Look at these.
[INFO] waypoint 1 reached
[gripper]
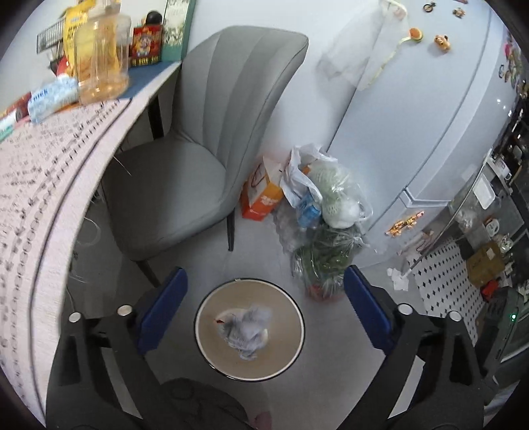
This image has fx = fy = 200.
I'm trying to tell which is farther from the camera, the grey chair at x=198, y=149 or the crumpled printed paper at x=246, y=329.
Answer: the grey chair
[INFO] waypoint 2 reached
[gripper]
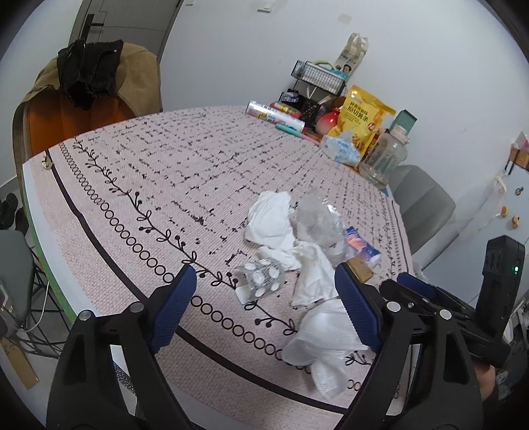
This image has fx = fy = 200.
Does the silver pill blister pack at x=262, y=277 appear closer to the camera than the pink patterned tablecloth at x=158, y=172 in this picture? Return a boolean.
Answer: true
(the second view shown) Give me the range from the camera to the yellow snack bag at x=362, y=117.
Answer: about 689 mm
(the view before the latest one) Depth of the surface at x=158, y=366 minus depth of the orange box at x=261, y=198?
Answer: about -409 mm
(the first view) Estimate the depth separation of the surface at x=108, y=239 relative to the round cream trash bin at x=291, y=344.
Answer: about 401 mm
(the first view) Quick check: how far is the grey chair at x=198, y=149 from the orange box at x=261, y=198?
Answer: about 393 mm
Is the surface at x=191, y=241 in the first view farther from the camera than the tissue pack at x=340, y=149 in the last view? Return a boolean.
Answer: true
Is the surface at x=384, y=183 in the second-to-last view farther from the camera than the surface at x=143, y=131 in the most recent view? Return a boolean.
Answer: true
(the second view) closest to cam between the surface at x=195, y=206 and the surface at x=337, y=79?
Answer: the surface at x=195, y=206
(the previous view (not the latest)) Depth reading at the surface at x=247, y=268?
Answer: about 918 mm
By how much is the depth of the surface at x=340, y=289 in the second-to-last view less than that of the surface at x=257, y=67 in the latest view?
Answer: 233 mm
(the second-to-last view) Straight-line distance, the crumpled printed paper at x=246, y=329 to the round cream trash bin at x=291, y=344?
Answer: about 207 mm
